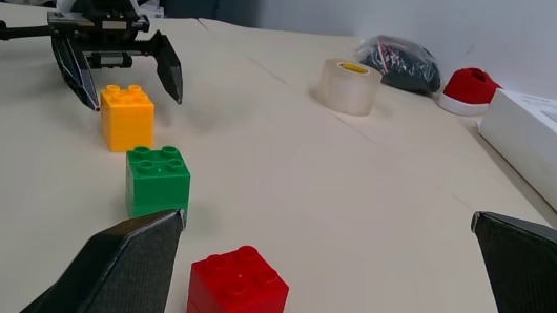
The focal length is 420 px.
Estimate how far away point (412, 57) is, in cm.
67.9
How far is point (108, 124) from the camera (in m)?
0.295
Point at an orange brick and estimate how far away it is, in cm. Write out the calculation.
Location: (127, 109)
Edges: (102, 118), (153, 118)
Apparent size = 153 − 102 = 51 px
Real size ≈ 3.6 cm
Depth = focal length × real size / apparent size = 420 × 3.6 / 51 = 29.6 cm
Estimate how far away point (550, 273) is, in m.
0.071
